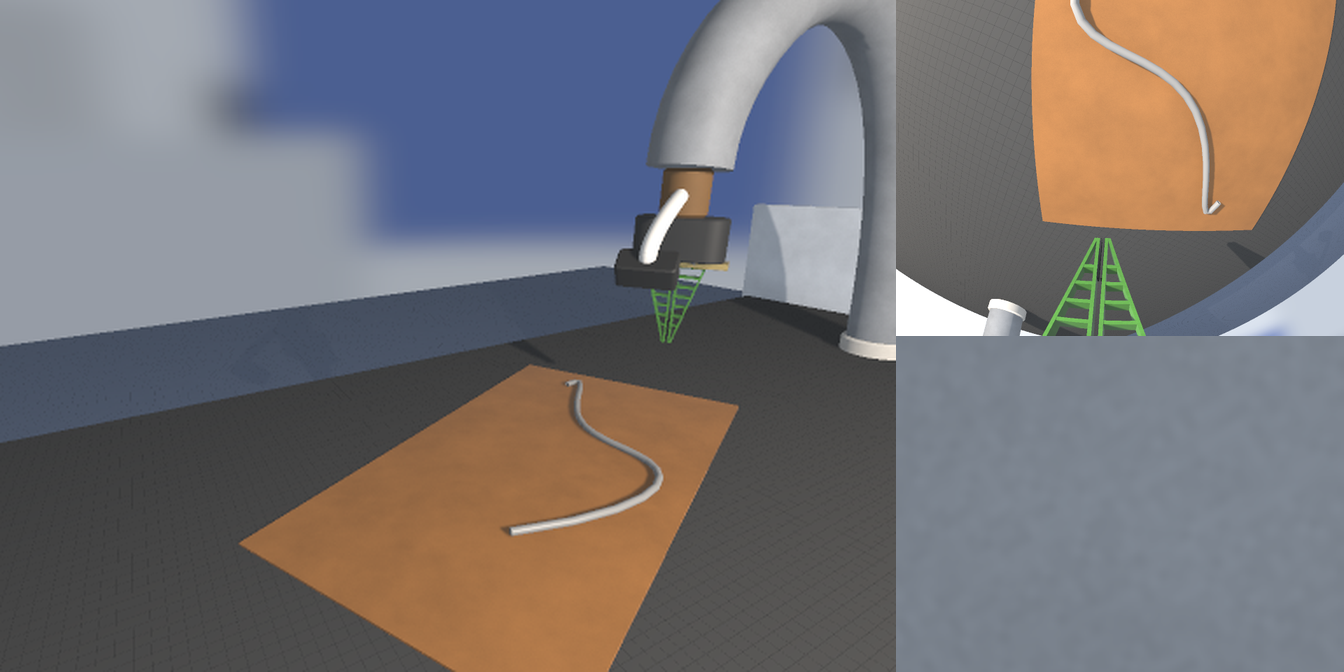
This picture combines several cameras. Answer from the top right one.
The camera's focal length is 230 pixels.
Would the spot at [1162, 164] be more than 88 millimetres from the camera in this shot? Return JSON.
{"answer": true}
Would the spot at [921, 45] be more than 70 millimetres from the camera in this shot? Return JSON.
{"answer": true}
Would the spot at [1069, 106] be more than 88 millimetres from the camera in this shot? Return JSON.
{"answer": true}
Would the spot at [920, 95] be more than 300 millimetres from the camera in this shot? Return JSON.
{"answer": false}
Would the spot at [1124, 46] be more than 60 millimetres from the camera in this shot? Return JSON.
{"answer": true}
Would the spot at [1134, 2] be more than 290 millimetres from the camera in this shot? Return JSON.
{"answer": false}
